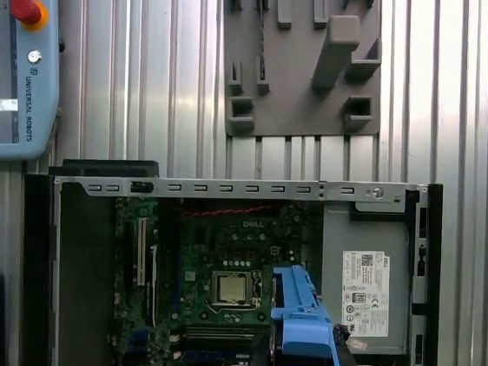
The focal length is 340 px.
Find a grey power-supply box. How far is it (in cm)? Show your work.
Pixel: (365, 229)
Edge pixels: (24, 288), (438, 298)
Apparent size = √((438 − 24)² + (298 − 288)²) = 414 px
Physical size ≈ 35.7 cm
Depth = focal length × physical size / apparent size = 340 × 35.7 / 414 = 29.3 cm
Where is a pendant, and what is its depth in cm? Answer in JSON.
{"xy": [26, 87], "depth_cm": 42.0}
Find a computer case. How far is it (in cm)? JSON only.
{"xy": [39, 262], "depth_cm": 29.2}
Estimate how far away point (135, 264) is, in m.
0.440
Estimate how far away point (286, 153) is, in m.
0.466
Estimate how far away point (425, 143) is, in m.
0.466
